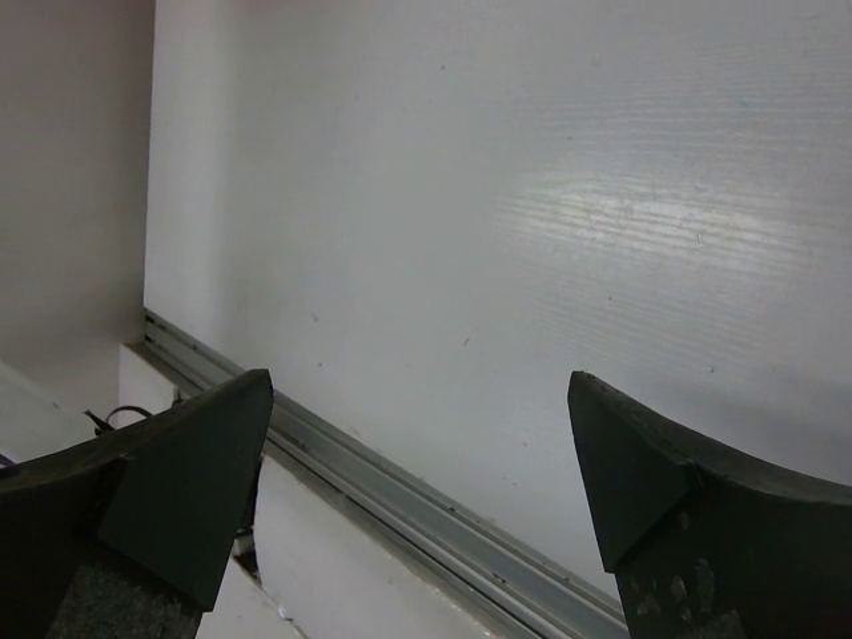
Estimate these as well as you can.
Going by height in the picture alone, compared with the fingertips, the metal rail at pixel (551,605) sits lower.
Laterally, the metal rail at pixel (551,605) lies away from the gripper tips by 2.9 in right.
